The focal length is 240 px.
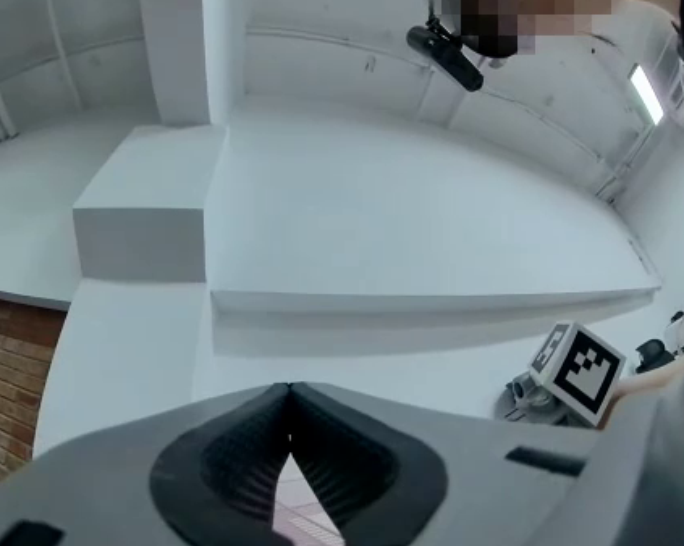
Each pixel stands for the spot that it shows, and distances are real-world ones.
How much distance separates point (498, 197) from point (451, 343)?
1.046 metres

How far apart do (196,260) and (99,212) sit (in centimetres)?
31.7

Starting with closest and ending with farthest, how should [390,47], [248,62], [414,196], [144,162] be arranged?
[144,162] < [414,196] < [248,62] < [390,47]

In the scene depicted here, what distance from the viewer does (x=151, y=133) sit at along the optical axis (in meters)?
0.672

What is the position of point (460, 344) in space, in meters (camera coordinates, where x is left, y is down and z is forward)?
(-0.470, 0.279, 0.941)

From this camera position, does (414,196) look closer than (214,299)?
No

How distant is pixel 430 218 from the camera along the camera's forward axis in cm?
107.8

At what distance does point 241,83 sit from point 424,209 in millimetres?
1462

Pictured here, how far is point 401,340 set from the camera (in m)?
0.884

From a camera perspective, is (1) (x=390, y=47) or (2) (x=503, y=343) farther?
(1) (x=390, y=47)

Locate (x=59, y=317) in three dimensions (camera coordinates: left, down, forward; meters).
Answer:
(0.972, 0.175, 0.495)

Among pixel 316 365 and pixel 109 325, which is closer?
pixel 109 325

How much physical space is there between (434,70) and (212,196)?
72.39 inches

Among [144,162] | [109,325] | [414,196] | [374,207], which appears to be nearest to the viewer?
[109,325]

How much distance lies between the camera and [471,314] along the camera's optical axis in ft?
3.402

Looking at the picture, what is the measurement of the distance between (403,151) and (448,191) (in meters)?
0.381

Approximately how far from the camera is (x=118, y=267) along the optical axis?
50.3 centimetres

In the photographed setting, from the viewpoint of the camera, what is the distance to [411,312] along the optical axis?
93.2 cm

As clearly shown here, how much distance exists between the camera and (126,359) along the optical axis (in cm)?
42.2

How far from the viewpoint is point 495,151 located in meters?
2.019

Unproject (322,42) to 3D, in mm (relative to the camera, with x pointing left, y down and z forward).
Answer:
(45, -1548, 1275)

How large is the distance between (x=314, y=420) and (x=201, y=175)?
28.76 inches

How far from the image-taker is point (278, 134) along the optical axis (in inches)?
46.12
